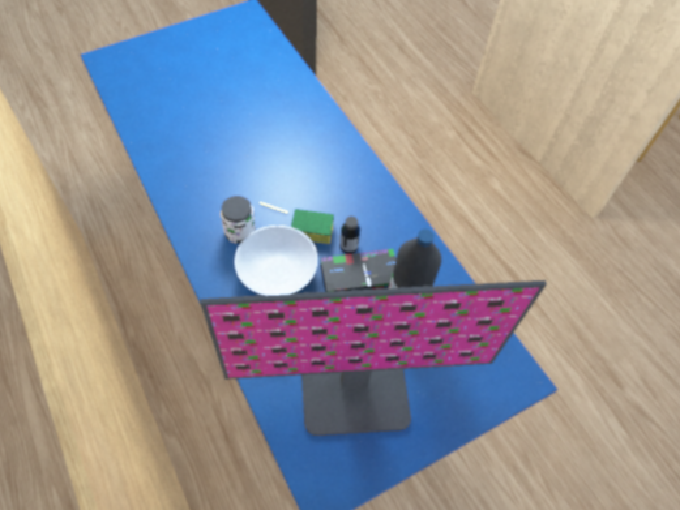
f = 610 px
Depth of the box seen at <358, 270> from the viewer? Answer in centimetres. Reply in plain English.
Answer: The picture puts the box seen at <358, 270> at a depth of 140 cm.
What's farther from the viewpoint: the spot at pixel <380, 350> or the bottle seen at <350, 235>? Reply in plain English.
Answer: In terms of distance to the camera, between the spot at pixel <380, 350> and the bottle seen at <350, 235> the larger belongs to the bottle seen at <350, 235>.
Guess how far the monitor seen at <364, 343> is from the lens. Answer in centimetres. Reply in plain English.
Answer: The depth at the monitor seen at <364, 343> is 106 cm.
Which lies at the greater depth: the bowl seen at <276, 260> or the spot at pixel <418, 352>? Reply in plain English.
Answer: Of the bowl seen at <276, 260> and the spot at pixel <418, 352>, the more remote from the camera is the bowl seen at <276, 260>.
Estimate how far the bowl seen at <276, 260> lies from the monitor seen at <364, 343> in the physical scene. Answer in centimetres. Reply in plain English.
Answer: Measured point to point, the monitor seen at <364, 343> and the bowl seen at <276, 260> are 46 cm apart.
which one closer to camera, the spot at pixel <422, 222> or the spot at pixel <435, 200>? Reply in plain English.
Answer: Between the spot at pixel <435, 200> and the spot at pixel <422, 222>, the nearer to the camera turns out to be the spot at pixel <422, 222>.
